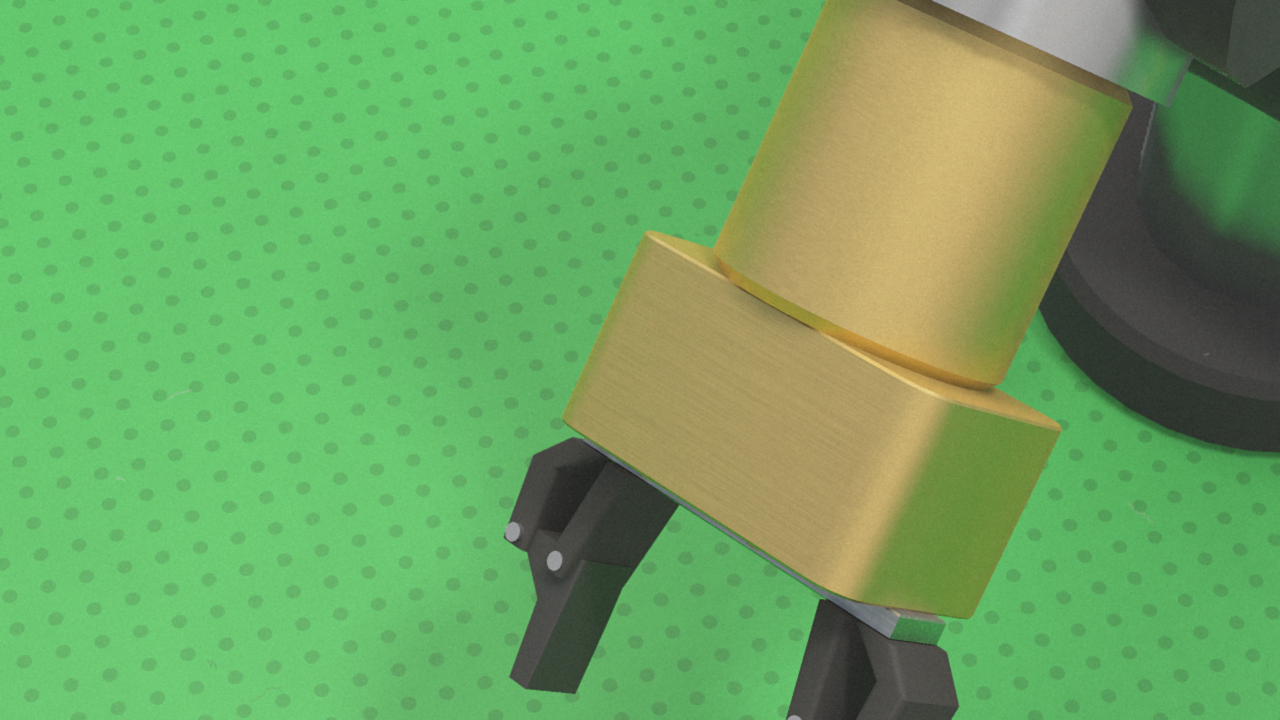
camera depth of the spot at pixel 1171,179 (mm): 846
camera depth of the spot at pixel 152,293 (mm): 898
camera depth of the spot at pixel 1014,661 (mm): 829
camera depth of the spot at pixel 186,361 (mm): 884
